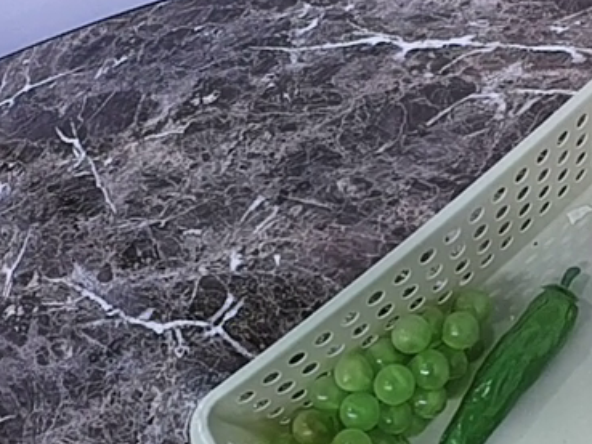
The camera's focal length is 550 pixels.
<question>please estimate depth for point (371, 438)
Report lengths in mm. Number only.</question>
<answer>242</answer>
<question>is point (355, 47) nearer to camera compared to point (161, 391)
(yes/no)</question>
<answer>No</answer>
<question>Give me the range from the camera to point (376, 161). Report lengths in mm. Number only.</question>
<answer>364</answer>
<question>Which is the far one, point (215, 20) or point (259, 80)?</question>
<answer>point (215, 20)</answer>
